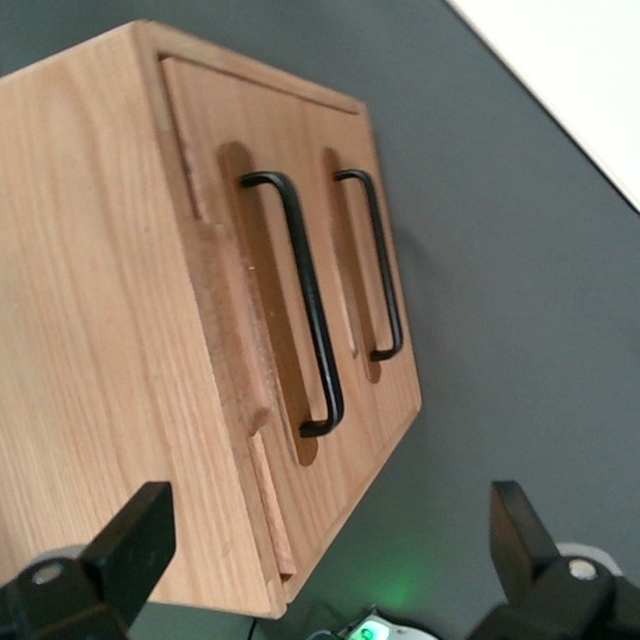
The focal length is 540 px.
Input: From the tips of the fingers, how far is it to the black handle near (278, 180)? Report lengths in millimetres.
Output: 206
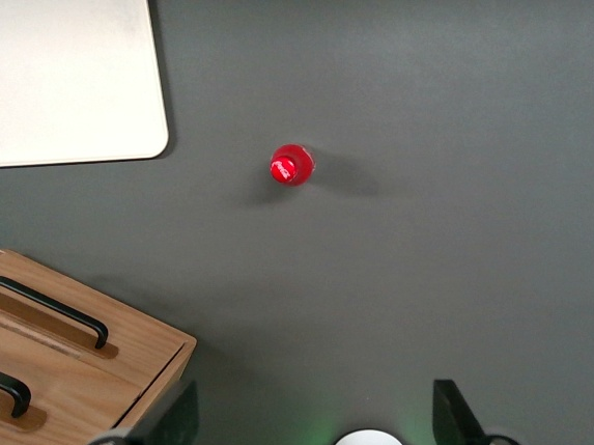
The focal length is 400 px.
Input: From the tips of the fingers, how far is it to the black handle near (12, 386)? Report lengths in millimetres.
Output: 399
